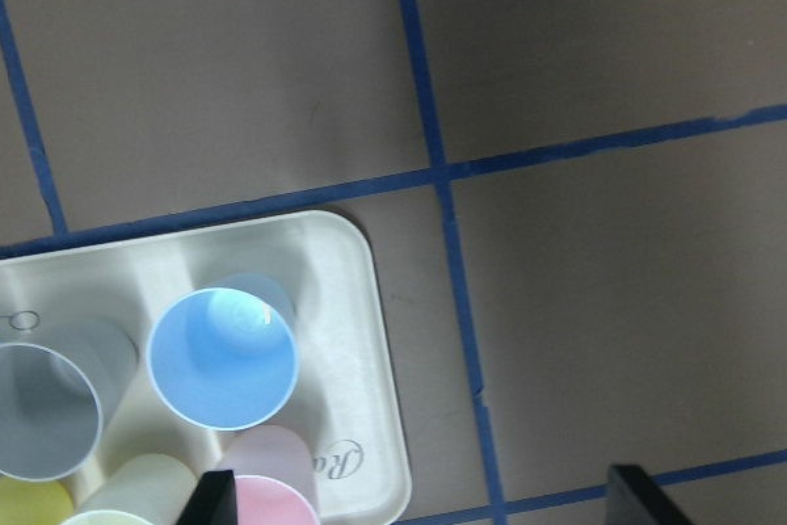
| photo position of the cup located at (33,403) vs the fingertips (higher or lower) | Higher. |
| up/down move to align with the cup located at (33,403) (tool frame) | Down 5 centimetres. |
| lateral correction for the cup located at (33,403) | Left 22 centimetres. |
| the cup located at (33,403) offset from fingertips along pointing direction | 21 centimetres. |
